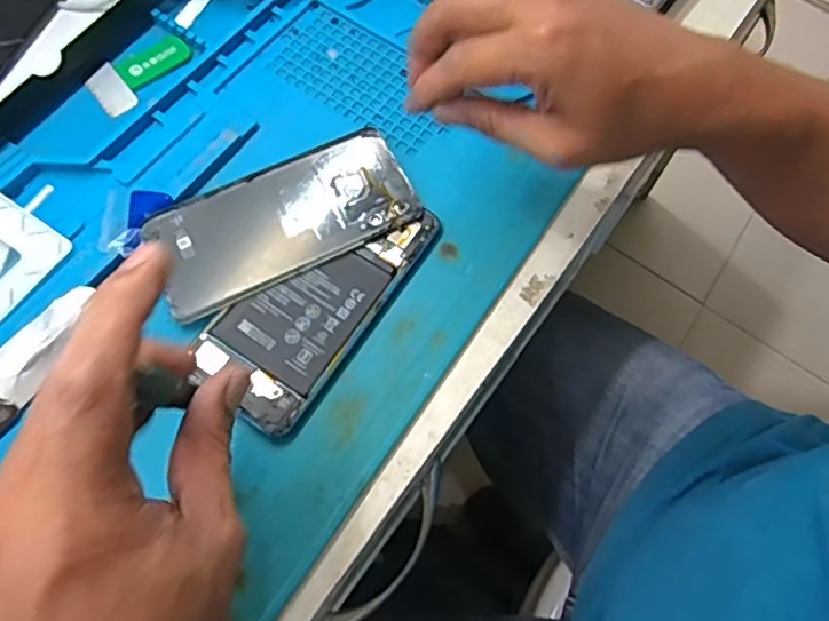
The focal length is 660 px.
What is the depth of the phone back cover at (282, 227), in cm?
38.5
